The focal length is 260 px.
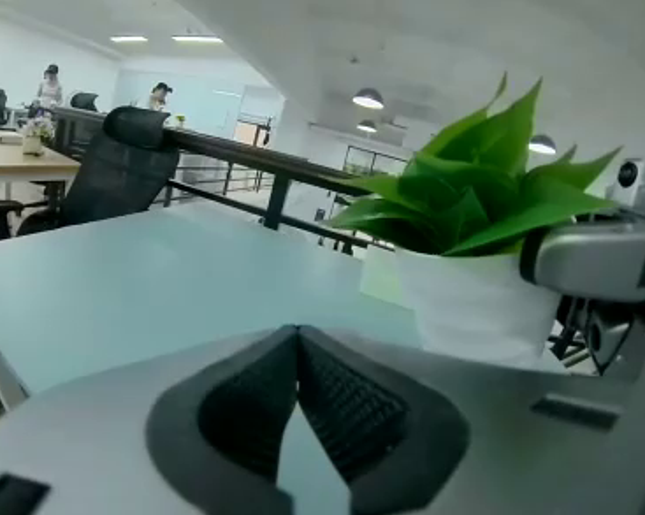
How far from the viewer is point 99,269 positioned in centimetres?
40.9

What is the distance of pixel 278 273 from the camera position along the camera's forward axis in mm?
657

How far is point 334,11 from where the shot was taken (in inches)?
121.98

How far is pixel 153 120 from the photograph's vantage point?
80.7 centimetres

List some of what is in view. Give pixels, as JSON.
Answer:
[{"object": "plant", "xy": [482, 203]}]

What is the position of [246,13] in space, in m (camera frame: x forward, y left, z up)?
(2.181, 0.838, 2.829)

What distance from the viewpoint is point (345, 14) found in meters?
3.13

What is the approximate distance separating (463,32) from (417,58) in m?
1.19

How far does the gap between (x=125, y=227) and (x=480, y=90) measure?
619.8 centimetres

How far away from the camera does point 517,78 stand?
136.97 inches

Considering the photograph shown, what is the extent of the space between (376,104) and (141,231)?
4118mm

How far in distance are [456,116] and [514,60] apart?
2695mm

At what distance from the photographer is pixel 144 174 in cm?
83.1

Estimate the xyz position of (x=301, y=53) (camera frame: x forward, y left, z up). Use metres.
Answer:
(3.925, 0.312, 3.709)

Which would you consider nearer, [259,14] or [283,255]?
[283,255]

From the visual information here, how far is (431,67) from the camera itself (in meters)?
4.09

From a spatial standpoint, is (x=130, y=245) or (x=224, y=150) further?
(x=224, y=150)

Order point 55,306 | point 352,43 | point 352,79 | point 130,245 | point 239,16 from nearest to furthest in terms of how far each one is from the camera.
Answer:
point 55,306, point 130,245, point 239,16, point 352,43, point 352,79
